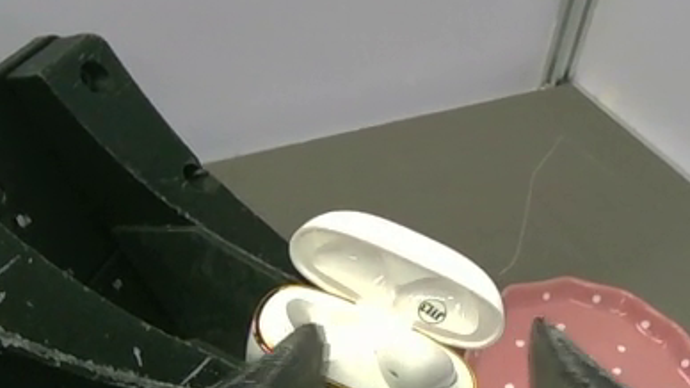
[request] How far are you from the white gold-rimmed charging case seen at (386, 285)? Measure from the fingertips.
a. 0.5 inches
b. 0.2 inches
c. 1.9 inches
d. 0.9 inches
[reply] d. 0.9 inches
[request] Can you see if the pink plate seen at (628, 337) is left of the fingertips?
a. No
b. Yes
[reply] a. No
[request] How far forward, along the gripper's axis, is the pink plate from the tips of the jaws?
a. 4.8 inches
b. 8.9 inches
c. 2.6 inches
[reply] b. 8.9 inches
